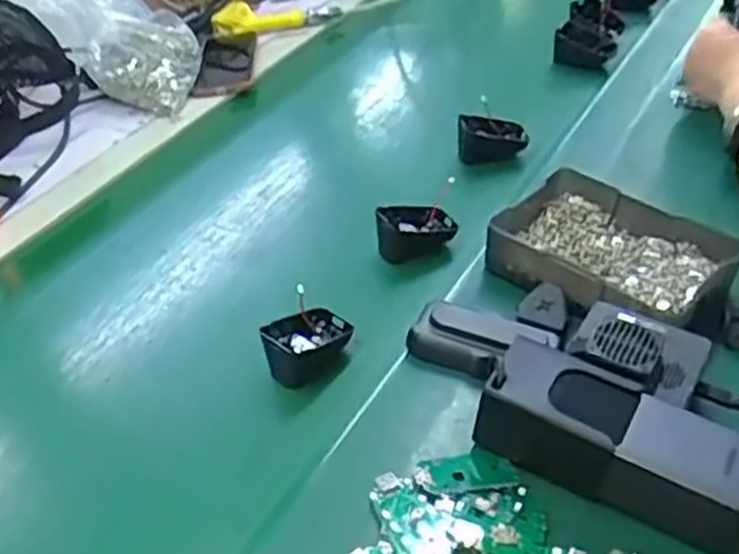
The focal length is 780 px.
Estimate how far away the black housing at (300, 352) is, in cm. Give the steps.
Endpoints: (267, 362), (354, 329)
Actual size ~ 7.1 cm
Size in pixels = sqrt((354 - 267)**2 + (362 - 329)**2) = 93 px
Distance from the camera = focal length * actual size / size in pixels = 780 * 7.1 / 93 = 59.5 cm
